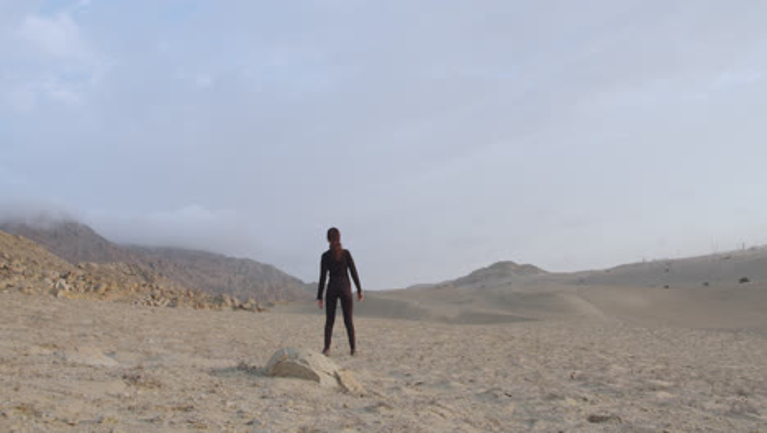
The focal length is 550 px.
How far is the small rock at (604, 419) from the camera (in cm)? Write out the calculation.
Opposite edges: (586, 418), (621, 420)
True size ≈ 27.5 cm
Size in the image = √((621 - 586)² + (420 - 418)²) = 35 px
Depth = focal length × true size / size in the image = 550 × 27.5 / 35 = 432.1 cm
